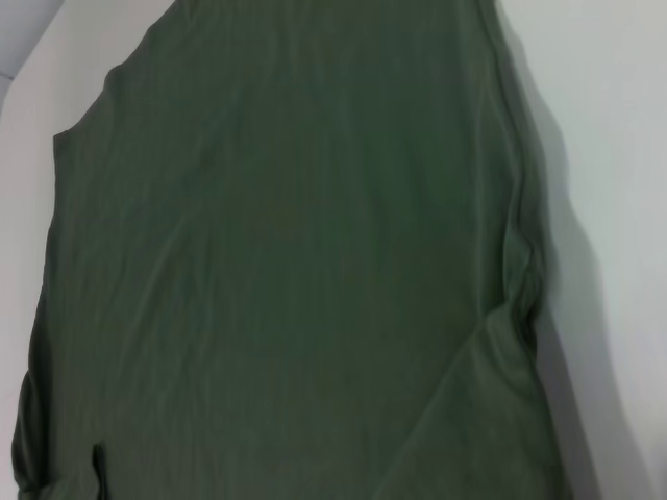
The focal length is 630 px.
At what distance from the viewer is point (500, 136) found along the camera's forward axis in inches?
10.62

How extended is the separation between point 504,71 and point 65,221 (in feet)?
1.732

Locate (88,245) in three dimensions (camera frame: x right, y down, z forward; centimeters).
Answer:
(-23.6, -0.7, 59.8)

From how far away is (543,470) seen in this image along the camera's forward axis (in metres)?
0.206

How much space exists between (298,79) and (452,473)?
26.6 centimetres

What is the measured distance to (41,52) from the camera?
97.6 centimetres

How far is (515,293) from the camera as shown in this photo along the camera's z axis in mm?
226

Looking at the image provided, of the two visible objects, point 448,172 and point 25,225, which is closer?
point 448,172

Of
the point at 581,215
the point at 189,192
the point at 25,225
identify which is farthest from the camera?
the point at 25,225

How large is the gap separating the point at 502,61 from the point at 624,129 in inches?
2.85

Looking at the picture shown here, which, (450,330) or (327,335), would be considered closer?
(450,330)

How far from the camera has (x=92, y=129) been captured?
2.229ft

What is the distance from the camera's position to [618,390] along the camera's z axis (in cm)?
20.7

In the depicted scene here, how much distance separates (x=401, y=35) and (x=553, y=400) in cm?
21.0

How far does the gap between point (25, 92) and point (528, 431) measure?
3.239 ft

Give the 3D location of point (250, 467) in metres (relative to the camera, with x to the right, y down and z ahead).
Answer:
(-0.047, 0.113, 0.333)

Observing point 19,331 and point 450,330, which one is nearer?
point 450,330

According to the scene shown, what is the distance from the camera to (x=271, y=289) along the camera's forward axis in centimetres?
36.3

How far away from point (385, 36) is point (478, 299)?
0.571 ft

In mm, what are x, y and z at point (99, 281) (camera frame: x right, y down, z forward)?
(-209, 26, 554)

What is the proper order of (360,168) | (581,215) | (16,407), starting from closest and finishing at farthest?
(581,215), (360,168), (16,407)

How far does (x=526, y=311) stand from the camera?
0.230 meters

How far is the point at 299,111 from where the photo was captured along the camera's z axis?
0.395 meters
